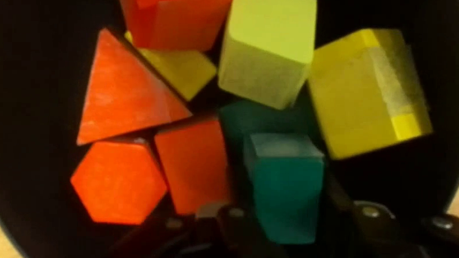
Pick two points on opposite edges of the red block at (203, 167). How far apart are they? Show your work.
Real size ≈ 2.5 cm
Opposite edges: (167, 179), (227, 160)
Size in the image = √((227 − 167)² + (179 − 160)²) = 63 px
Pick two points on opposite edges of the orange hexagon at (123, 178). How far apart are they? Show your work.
Real size ≈ 3.6 cm
Opposite edges: (81, 201), (156, 162)
Size in the image = √((156 − 81)² + (201 − 162)²) = 85 px
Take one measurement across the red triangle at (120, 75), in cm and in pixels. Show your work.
Real size ≈ 3.9 cm
Opposite edges: (109, 29), (135, 131)
Size in the image = √((135 − 109)² + (131 − 29)²) = 105 px
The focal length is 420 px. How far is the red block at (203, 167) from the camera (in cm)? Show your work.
Distance from the camera = focal length × real size / size in the image = 420 × 2.5 / 63 = 16.7 cm
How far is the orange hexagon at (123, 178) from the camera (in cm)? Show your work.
Distance from the camera = focal length × real size / size in the image = 420 × 3.6 / 85 = 17.8 cm
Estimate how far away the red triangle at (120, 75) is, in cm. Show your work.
Distance from the camera = focal length × real size / size in the image = 420 × 3.9 / 105 = 15.6 cm
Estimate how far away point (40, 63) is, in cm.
16.7
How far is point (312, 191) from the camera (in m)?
0.145
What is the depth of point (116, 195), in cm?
17.4
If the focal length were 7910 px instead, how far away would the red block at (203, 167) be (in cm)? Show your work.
Distance from the camera = focal length × real size / size in the image = 7910 × 2.5 / 63 = 313.9 cm
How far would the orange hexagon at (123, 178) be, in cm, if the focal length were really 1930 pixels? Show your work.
Distance from the camera = focal length × real size / size in the image = 1930 × 3.6 / 85 = 81.7 cm
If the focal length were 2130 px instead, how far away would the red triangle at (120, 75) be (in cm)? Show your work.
Distance from the camera = focal length × real size / size in the image = 2130 × 3.9 / 105 = 79.1 cm
